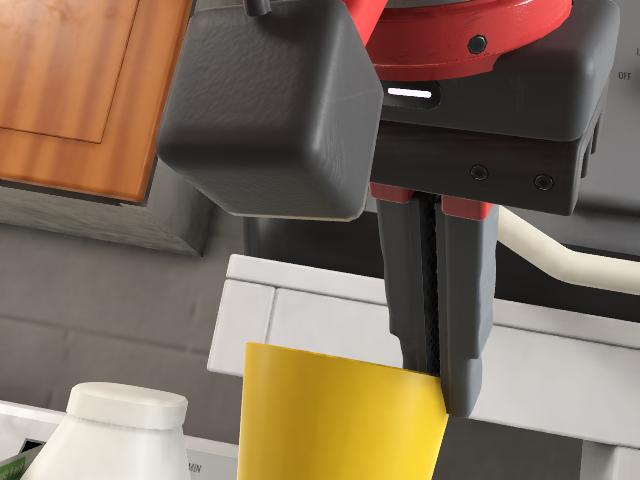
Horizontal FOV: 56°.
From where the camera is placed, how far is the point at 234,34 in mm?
78

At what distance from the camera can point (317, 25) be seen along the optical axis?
0.242 ft

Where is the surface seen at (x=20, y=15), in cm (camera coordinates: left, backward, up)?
(37.0, -73.9, 27.8)

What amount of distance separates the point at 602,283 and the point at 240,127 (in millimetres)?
378

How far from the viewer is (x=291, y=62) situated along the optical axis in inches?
2.87

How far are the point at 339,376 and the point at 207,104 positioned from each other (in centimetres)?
15.1

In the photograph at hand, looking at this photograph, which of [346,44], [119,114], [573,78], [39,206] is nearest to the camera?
[346,44]

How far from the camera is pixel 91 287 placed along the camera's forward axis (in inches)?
40.33

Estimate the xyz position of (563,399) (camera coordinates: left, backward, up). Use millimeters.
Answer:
(-176, -432, -115)

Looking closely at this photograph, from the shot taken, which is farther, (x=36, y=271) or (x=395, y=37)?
(x=36, y=271)

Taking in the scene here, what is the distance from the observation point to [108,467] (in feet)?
1.465

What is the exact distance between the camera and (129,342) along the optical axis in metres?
1.003

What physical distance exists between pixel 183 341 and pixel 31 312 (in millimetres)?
267

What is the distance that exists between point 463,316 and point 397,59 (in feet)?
0.320

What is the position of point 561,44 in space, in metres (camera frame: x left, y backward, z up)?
(-0.050, -0.124, 0.041)

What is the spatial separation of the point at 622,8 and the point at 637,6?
0.014 m

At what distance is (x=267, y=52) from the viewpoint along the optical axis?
0.075 m

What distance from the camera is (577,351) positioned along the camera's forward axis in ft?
1.439

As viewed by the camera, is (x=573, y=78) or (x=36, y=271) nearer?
(x=573, y=78)

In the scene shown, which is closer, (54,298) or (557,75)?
(557,75)

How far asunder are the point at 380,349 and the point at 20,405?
1.715ft

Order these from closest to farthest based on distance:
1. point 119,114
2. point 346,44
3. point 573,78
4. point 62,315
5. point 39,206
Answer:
1. point 346,44
2. point 573,78
3. point 119,114
4. point 39,206
5. point 62,315

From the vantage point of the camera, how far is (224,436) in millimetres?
968
